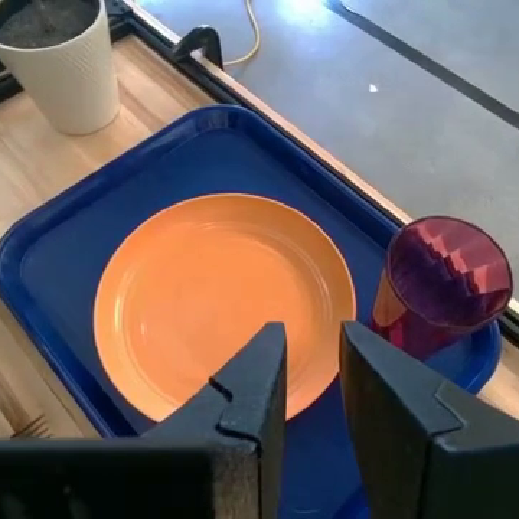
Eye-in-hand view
The distance separating the plate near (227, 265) from the fingertips is 395 millimeters.
For alignment with the translucent dark-red plastic cup, the direction of travel is right.
Moving straight along its axis, the tool tip reaches the level of the translucent dark-red plastic cup after 205 millimeters.
